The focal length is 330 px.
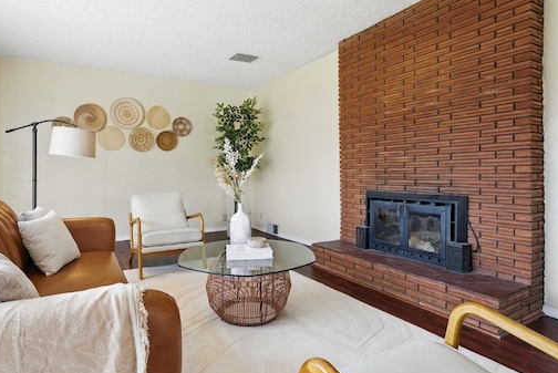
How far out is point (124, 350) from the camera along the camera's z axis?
3.10 feet

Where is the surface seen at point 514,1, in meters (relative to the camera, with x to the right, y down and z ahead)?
(1.68, -1.33, 2.49)

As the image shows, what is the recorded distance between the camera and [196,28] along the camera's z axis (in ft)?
11.0

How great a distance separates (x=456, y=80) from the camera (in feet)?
9.35

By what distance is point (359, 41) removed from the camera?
3.66 meters

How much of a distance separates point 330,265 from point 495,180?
160cm

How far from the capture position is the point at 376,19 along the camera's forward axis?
3370 mm

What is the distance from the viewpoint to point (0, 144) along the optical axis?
157 inches

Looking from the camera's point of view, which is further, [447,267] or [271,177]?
[271,177]

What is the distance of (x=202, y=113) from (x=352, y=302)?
13.1 feet

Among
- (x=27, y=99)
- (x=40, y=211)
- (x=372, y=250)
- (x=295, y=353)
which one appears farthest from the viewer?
(x=27, y=99)

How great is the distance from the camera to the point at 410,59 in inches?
125

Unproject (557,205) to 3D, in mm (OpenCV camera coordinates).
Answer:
(1907, 124, 2468)

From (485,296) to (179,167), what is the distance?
4.34m

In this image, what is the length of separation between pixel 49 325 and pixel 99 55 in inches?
160

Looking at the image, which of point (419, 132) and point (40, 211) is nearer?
point (40, 211)

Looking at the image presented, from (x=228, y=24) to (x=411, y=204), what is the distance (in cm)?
250

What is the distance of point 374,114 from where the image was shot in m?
3.54

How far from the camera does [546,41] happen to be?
8.17 ft

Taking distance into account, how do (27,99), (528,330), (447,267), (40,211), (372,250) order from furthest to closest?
(27,99) → (372,250) → (447,267) → (40,211) → (528,330)

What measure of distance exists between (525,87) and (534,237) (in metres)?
1.04

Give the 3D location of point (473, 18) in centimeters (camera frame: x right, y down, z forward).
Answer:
(153, -134, 272)

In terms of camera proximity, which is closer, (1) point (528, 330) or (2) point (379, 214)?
(1) point (528, 330)
